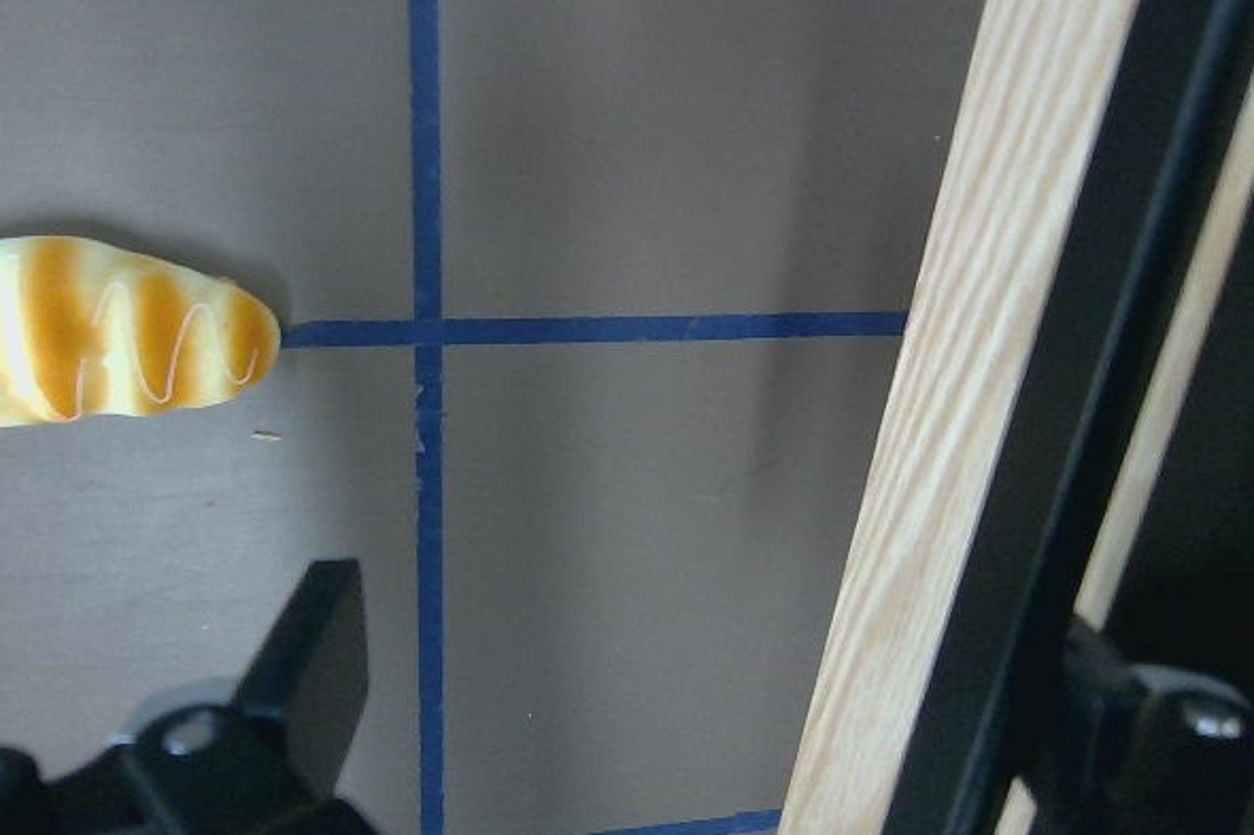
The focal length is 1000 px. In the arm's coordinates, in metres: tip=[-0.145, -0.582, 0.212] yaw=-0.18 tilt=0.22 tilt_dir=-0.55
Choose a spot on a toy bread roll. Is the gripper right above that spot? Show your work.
Toy bread roll: pixel (28, 330)
Going straight down, the gripper lands at: (523, 294)
Error right in the image ≈ -0.146 m
Error up in the image ≈ 0.007 m (measured parallel to the ground, though from here the point appears below the landing spot)
Image right, in the arm's axes = (cos(yaw), sin(yaw)) = (cos(-0.18), sin(-0.18)) = (0.984, -0.179)
Image up, in the arm's axes = (-sin(yaw), cos(yaw)) = (0.179, 0.984)
Move = error right · image right + error up · image up = -0.146 · (0.984, -0.179) + 0.007 · (0.179, 0.984) = (-0.142, 0.033) m
New position = tip + move = (-0.145, -0.582) + (-0.142, 0.033) = (-0.287, -0.549) m
Distance to move = √((-0.142)² + 0.033²) = 0.146 m
Lined up (within 0.02 m)? 0.146 ≥ 0.02, so no
